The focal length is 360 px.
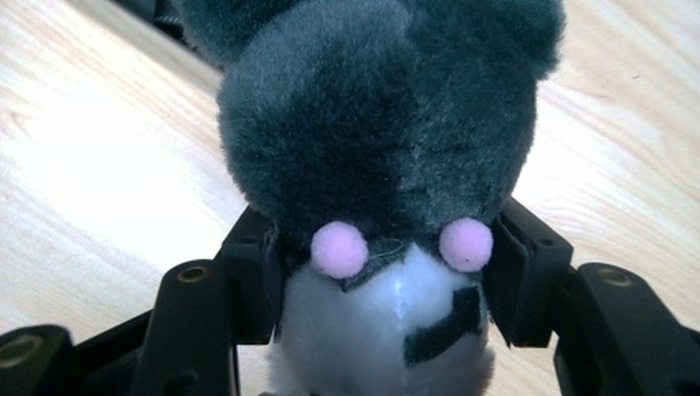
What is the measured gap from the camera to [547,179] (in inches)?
9.53

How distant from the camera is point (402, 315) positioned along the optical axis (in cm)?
6.3

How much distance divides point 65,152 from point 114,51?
0.228 feet

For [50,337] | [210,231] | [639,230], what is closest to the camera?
[50,337]

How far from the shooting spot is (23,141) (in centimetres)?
21.8

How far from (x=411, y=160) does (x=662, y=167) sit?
280 mm

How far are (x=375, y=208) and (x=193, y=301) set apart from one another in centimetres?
3.5

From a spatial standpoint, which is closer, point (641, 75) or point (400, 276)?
point (400, 276)

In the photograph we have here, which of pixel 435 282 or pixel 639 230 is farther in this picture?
pixel 639 230

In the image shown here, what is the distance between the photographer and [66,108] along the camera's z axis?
0.220 meters

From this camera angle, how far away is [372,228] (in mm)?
66

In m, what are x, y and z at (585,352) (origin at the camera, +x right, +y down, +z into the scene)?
(0.041, 0.027, 0.061)

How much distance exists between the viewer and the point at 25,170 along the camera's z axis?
219mm

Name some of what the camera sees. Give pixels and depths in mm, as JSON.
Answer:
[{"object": "plush toy", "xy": [380, 124], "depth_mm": 58}]

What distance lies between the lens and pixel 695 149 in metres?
0.249

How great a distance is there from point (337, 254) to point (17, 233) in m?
0.256

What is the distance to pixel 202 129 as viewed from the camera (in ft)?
0.741

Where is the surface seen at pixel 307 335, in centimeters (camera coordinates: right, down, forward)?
(-0.8, 2.7, 7.1)
